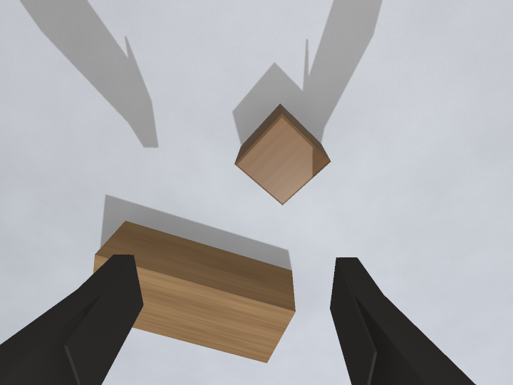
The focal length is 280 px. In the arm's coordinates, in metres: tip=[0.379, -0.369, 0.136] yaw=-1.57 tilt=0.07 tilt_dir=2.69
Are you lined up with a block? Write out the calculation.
Block: pixel (281, 155)
Going straight down, the gripper lands at: (249, 198)
Gap right in the picture ≈ 0.017 m
Gap up in the picture ≈ 0.035 m
Picture right, in the arm's axes = (cos(yaw), sin(yaw)) = (cos(-1.57), sin(-1.57)) = (0.001, -1.000)
Picture up, in the arm's axes = (-sin(yaw), cos(yaw)) = (1.000, 0.001)
Move = gap right × picture right + gap up × picture up = 0.017 × (0.001, -1.000) + 0.035 × (1.000, 0.001) = (0.035, -0.017) m
Goal = tip + move = (0.379, -0.369) + (0.035, -0.017) = (0.414, -0.386) m
Length of the move = √(0.035² + (-0.017)²) = 0.039 m
Lined up (within 0.02 m)? 0.039 ≥ 0.02, so no
